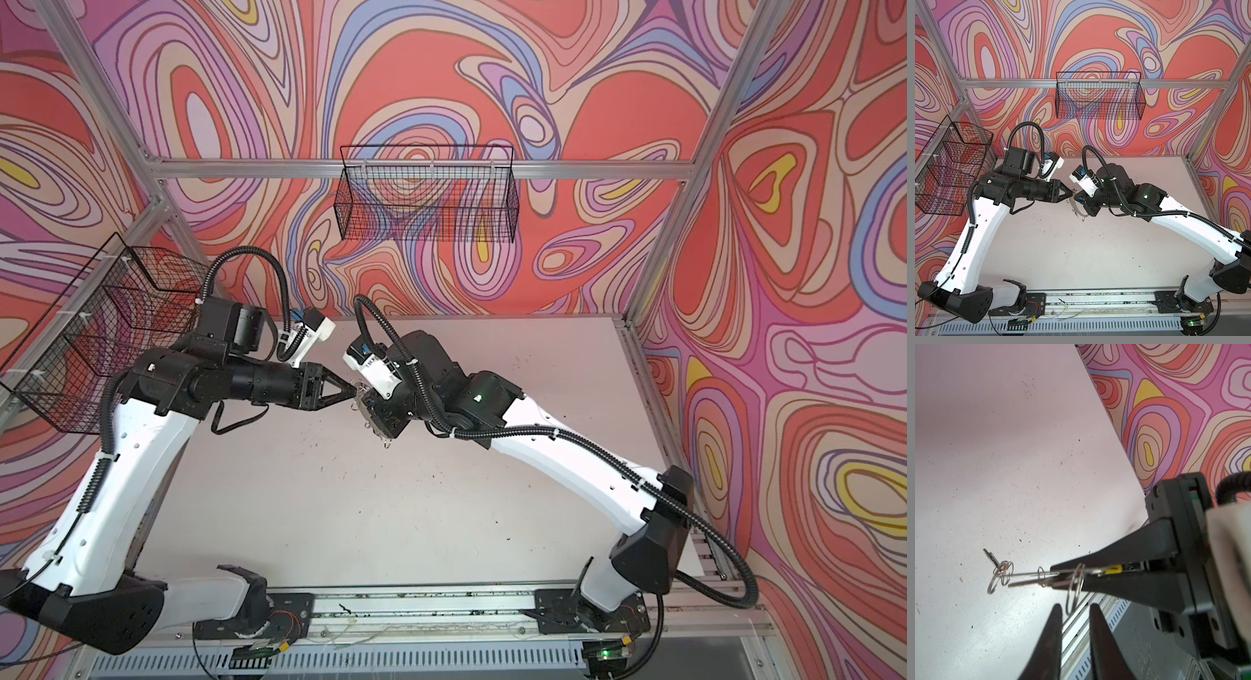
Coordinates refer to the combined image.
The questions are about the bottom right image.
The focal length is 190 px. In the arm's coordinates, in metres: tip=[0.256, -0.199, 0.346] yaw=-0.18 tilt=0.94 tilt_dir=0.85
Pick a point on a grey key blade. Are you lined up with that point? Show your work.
Grey key blade: at (989, 554)
Where the gripper would land, going straight down: (970, 584)
Offset right in the picture ≈ 0.026 m
Offset up in the picture ≈ 0.053 m
Picture right, in the arm's axes = (cos(yaw), sin(yaw)) = (cos(-0.18), sin(-0.18)) = (0.984, -0.179)
Picture up, in the arm's axes = (-sin(yaw), cos(yaw)) = (0.179, 0.984)
Move = offset right × picture right + offset up × picture up = 0.026 × (0.984, -0.179) + 0.053 × (0.179, 0.984) = (0.035, 0.047) m
Target = tip + move = (0.256, -0.199) + (0.035, 0.047) = (0.291, -0.152) m
Distance to move = √(0.035² + 0.047²) = 0.059 m
Lined up (within 0.02 m)? 0.059 ≥ 0.02, so no
